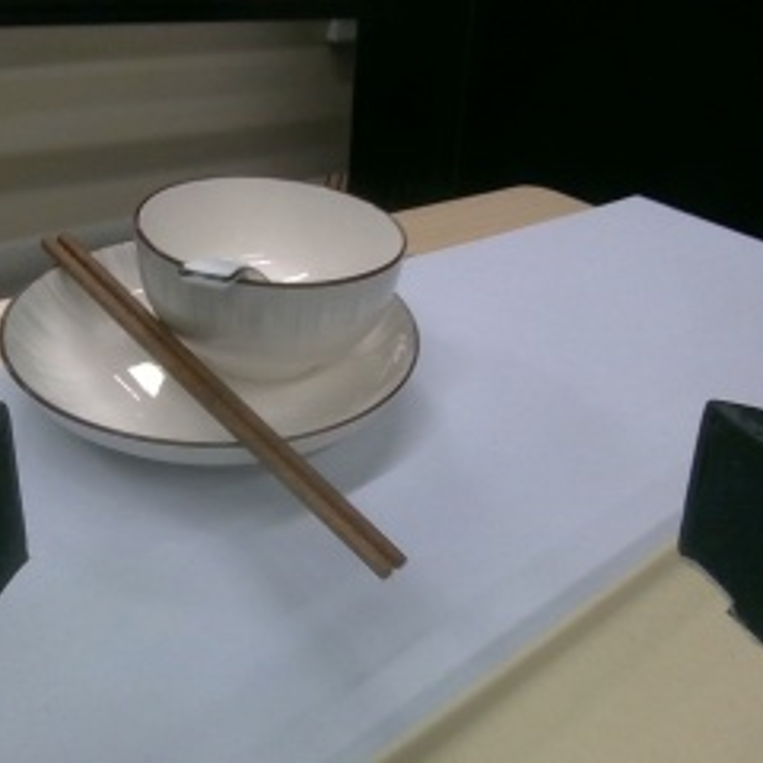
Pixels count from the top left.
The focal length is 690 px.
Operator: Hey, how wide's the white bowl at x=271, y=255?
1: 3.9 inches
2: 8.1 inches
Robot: 1
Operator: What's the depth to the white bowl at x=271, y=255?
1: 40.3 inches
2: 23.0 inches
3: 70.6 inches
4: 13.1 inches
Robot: 4
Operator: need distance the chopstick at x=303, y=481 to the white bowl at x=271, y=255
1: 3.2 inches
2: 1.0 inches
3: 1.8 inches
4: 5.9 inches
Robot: 4
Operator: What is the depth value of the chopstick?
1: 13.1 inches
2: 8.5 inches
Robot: 2
